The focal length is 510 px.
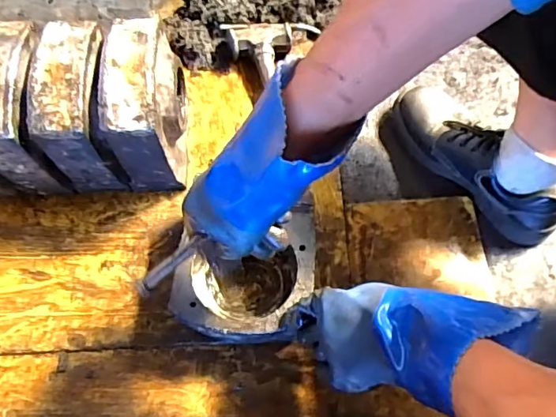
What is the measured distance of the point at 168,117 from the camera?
60.6 cm

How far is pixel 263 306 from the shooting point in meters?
0.653

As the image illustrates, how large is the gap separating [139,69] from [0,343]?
1.259 feet

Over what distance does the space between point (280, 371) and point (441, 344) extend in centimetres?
27.7

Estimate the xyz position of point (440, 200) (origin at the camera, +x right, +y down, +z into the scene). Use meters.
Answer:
(0.228, -0.011, 0.712)

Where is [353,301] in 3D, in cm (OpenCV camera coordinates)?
(7.2, 8.8, 48.2)

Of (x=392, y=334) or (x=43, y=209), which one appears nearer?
(x=392, y=334)

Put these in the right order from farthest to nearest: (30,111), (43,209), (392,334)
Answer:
(43,209)
(30,111)
(392,334)

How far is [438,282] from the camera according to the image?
67.6cm

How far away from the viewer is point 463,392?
13.41 inches

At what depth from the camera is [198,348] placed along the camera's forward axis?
63.9cm

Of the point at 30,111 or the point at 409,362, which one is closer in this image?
the point at 409,362

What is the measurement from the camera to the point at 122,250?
0.688m

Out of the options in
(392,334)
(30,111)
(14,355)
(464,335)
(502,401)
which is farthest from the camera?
(14,355)

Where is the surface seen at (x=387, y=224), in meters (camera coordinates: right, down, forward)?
(0.151, 0.022, 0.702)

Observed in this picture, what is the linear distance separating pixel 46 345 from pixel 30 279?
0.092 metres

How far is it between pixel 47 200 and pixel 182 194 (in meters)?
0.190

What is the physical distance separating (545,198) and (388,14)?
1.407ft

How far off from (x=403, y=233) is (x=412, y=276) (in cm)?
6.0

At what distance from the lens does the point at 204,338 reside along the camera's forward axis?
25.28 inches

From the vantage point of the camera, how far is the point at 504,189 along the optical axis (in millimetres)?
640

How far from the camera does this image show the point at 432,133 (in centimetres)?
70.6
